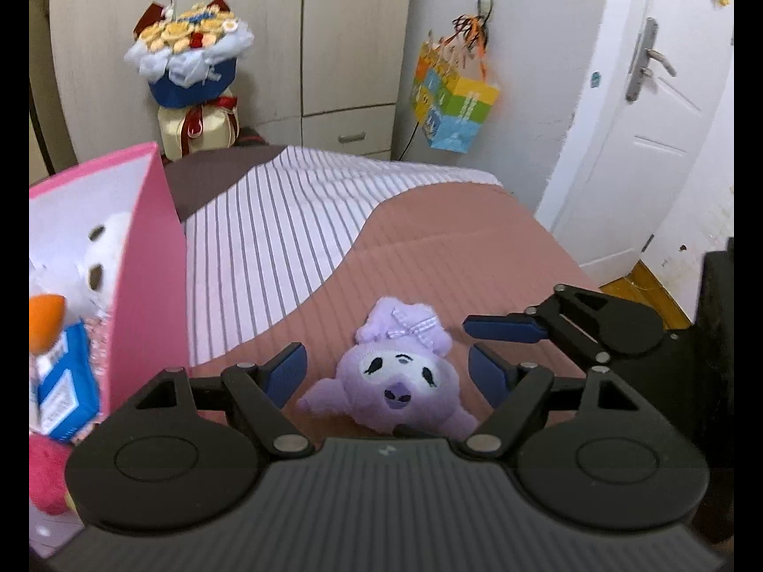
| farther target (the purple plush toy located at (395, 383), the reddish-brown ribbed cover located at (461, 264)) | The reddish-brown ribbed cover. |
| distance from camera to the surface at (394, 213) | 35.2 centimetres. |
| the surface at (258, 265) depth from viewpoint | 27.8 centimetres. |
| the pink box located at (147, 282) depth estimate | 15.6 centimetres. |
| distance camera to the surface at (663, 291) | 115.7 centimetres. |
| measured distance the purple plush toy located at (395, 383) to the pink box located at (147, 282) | 15.8 centimetres. |
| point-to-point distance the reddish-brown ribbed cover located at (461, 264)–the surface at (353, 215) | 12.1 centimetres. |
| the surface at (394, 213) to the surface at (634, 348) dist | 27.1 centimetres. |
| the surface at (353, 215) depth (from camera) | 33.9 centimetres. |
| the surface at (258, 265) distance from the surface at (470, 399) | 20.8 centimetres. |
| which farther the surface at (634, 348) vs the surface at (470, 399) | The surface at (470, 399). |
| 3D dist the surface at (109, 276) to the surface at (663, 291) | 183.2 centimetres. |
